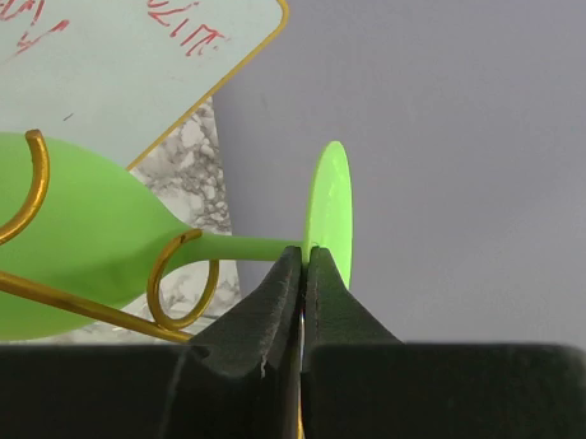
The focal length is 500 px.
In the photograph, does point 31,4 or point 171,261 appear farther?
point 31,4

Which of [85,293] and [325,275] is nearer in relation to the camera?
[325,275]

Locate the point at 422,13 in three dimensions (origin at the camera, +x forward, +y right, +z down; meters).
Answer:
(0.694, 0.187, -0.298)

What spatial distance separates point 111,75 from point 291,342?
1.439ft

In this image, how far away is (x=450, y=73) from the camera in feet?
2.278

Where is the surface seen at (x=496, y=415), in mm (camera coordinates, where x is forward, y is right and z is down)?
(31, 13, 12)

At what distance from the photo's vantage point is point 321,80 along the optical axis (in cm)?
77.8

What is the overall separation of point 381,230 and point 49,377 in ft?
2.523

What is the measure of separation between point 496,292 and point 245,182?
445 millimetres

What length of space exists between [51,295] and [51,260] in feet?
0.034

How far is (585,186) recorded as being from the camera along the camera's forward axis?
0.648 meters

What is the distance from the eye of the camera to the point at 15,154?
0.464ft

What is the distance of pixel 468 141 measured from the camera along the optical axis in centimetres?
70.3

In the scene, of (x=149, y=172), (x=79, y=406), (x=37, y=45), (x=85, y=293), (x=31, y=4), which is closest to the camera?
(x=79, y=406)

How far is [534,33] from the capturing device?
0.636 m

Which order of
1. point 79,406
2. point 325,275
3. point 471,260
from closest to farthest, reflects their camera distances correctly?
point 79,406, point 325,275, point 471,260

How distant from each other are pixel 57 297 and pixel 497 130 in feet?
2.191

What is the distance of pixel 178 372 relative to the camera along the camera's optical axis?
0.123 feet

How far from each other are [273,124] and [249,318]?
75.8 cm

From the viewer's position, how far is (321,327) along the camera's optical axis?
0.282 ft

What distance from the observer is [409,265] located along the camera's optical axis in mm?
778

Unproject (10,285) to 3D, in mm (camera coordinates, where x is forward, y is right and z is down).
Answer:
(120, -65, 15)

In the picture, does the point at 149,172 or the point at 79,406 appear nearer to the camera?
the point at 79,406
